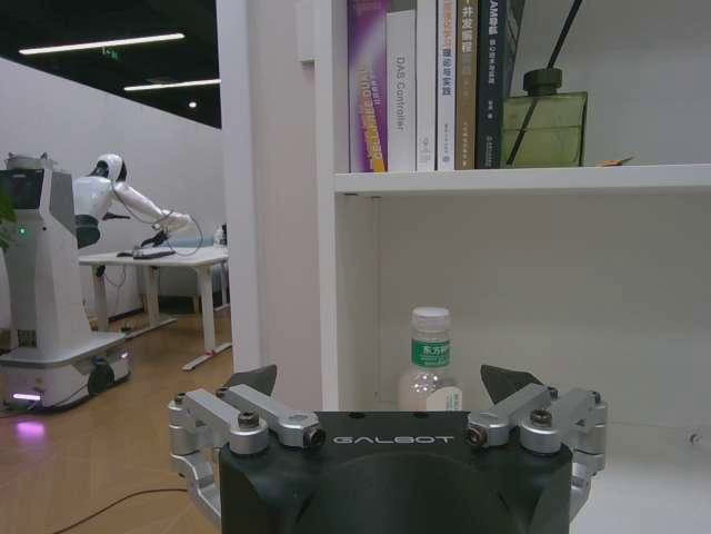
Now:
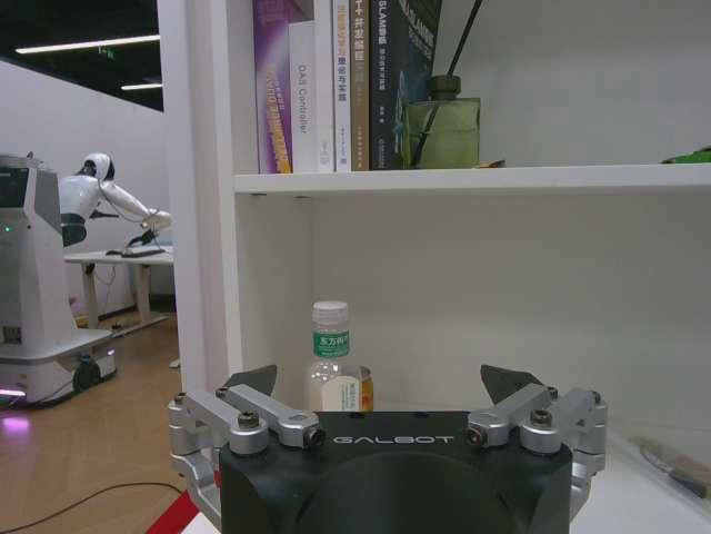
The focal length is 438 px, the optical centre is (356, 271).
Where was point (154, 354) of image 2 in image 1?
[165, 356]
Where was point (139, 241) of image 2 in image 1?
[151, 243]
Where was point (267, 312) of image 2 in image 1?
[353, 318]
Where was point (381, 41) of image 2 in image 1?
[492, 31]
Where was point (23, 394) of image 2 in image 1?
[40, 398]
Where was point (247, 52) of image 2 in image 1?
[342, 44]
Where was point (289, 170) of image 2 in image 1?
[383, 169]
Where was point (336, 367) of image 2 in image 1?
[436, 377]
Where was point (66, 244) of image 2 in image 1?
[80, 245]
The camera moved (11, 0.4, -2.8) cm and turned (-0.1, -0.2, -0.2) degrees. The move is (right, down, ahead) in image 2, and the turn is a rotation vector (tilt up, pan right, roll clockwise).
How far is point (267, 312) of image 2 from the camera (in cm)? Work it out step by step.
In image 1: (353, 318)
Lens distortion: small
Corrected for the turn = (353, 318) rotated by (0.1, 0.2, 0.2) degrees = (354, 317)
Shift in x = 354 - 267 = 87 px
Pixels from centre = 354 - 356 = -2 px
Depth = (focal length * move right - pixels from centre * move ahead) / shift = (438 * 11 - (-2) * (-2.8)) / 87 = (4818 - 5.6) / 87 = 4812.4 / 87 = 55.3 cm
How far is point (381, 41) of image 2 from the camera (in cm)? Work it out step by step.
In image 1: (492, 31)
Lens distortion: small
Corrected for the turn = (492, 31) rotated by (0.1, 0.2, 0.2) degrees = (495, 30)
Shift in x = 495 - 381 = 114 px
Pixels from centre = 495 - 356 = 139 px
Depth = (focal length * move right - pixels from centre * move ahead) / shift = (438 * 11 - 139 * (-2.8)) / 114 = (4818 - (-389.2)) / 114 = 5207.2 / 114 = 45.7 cm
